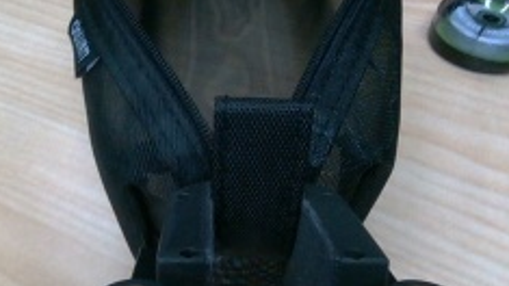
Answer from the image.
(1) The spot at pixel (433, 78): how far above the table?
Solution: Roughly 0.0 cm
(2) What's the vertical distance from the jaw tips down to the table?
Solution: Roughly 4.7 cm
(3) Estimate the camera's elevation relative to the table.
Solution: Roughly 14.2 cm
